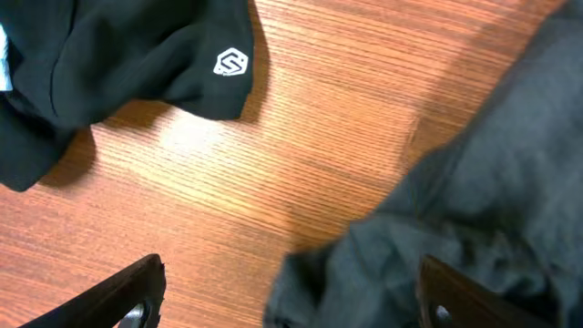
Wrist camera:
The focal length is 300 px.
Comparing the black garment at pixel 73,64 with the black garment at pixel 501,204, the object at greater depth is the black garment at pixel 501,204.
